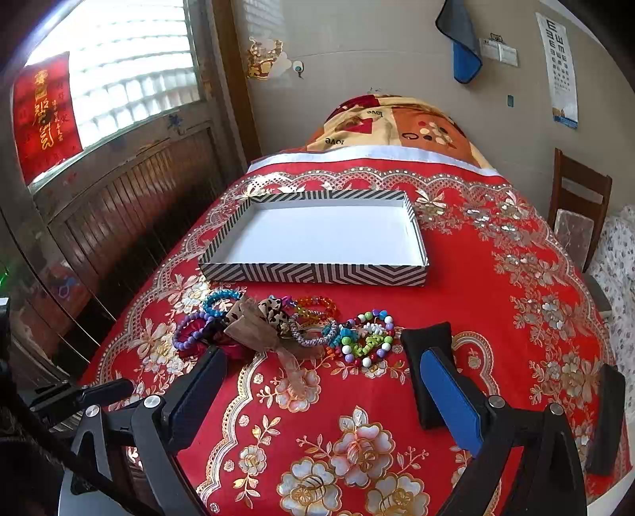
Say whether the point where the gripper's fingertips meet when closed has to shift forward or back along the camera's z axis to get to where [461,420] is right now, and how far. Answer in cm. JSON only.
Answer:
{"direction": "back", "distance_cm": 6.2}

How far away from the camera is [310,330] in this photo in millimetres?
279

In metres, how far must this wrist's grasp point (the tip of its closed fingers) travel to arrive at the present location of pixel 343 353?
0.127

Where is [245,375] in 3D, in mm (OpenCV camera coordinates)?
(-82, 104, 249)

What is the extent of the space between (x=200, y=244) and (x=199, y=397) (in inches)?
17.41

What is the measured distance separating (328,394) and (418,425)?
95mm

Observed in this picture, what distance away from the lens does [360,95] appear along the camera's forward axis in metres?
0.693

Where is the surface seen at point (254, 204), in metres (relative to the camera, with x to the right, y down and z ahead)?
(-0.144, -0.169, 0.507)

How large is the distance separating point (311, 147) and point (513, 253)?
565mm

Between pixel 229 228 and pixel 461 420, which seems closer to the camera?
pixel 461 420

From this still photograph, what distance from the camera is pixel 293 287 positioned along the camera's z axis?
0.337 metres

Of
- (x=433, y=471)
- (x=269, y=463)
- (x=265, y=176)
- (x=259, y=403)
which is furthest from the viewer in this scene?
(x=265, y=176)

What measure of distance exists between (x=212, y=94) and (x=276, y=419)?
95.9cm

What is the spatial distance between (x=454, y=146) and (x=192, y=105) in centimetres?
81.1

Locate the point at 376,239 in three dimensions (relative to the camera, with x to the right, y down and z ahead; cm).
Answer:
(9.3, -6.9, 39.2)

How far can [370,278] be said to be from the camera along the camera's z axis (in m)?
0.310

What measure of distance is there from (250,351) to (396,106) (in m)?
0.863

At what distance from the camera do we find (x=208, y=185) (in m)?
0.727

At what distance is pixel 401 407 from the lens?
0.204 meters

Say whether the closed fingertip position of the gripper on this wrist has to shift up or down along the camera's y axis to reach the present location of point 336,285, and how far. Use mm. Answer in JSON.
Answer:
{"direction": "up", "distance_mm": 31}

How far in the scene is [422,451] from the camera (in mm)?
169

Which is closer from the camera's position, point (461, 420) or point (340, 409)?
point (461, 420)

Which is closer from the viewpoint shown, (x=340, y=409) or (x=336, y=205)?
(x=340, y=409)

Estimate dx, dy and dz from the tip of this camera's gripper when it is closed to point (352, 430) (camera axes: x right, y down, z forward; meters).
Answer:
(0.029, 0.101, 0.067)

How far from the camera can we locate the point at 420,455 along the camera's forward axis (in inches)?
6.52

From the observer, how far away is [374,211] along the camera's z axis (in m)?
0.456

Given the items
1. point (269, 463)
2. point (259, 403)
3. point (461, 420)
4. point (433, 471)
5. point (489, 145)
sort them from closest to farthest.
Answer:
point (461, 420), point (433, 471), point (269, 463), point (259, 403), point (489, 145)
